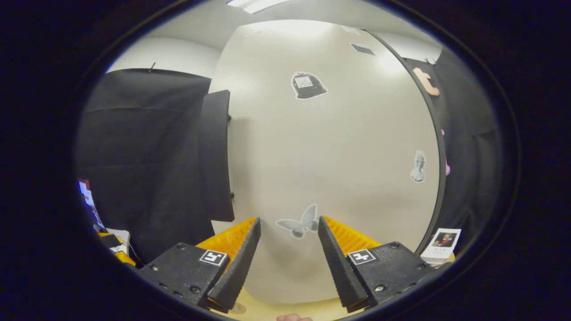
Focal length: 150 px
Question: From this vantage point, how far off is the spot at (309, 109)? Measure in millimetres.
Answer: 151 mm.

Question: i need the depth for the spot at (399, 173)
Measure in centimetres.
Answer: 14.2 cm.

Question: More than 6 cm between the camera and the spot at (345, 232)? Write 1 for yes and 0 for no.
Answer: 1

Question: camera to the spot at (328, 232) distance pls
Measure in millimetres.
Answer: 107 mm.

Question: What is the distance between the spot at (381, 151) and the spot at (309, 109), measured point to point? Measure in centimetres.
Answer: 10.2 cm.

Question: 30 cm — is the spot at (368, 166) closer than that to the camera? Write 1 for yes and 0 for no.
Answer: 1

